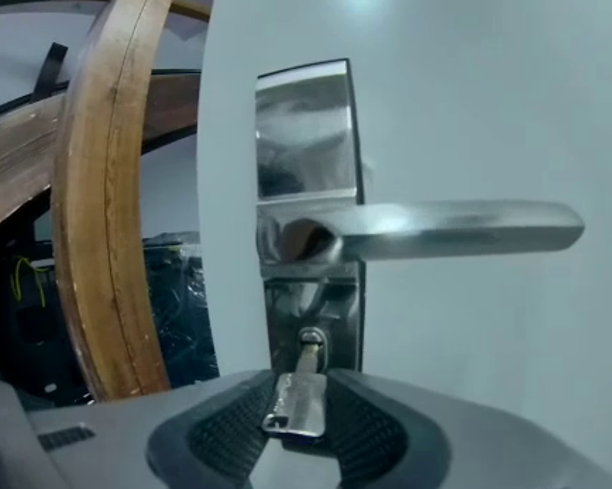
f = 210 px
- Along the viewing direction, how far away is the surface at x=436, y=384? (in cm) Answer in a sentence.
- In this image, the depth of the surface at x=436, y=384 is roughly 11.8cm.
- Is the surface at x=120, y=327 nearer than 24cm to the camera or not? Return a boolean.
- False
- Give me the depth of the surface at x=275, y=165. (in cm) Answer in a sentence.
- From the viewpoint of this photo, the surface at x=275, y=165 is 13.3cm away.
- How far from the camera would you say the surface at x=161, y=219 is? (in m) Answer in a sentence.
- Relative to the camera, the surface at x=161, y=219 sits at a depth of 1.656m.
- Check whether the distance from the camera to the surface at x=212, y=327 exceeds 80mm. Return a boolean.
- True
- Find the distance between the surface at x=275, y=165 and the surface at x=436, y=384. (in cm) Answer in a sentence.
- Measured point to point, the surface at x=275, y=165 and the surface at x=436, y=384 are 18.6cm apart.
